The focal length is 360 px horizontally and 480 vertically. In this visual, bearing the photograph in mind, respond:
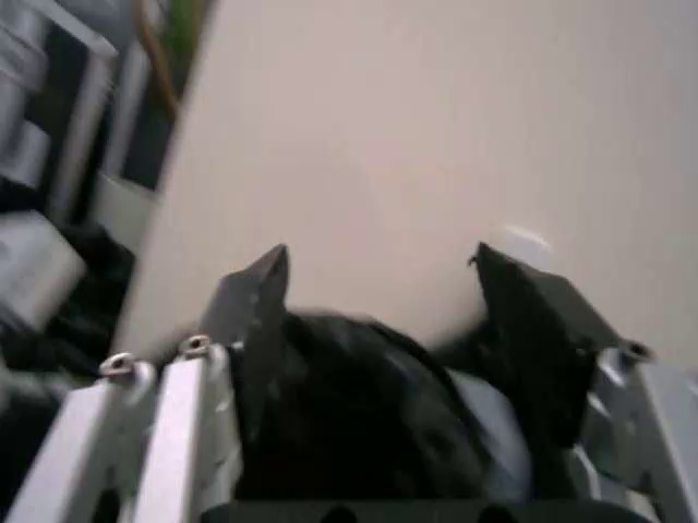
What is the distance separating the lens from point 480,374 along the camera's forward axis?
1.256 ft

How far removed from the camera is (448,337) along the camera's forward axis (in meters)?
0.449
